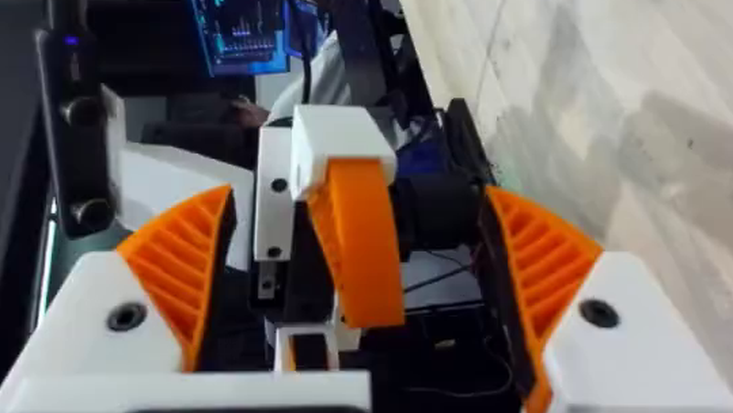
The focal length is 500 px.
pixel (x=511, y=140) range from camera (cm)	38
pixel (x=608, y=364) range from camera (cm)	10
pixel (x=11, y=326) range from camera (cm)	213
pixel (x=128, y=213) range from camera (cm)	29
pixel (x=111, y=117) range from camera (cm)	28
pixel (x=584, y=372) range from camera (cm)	10
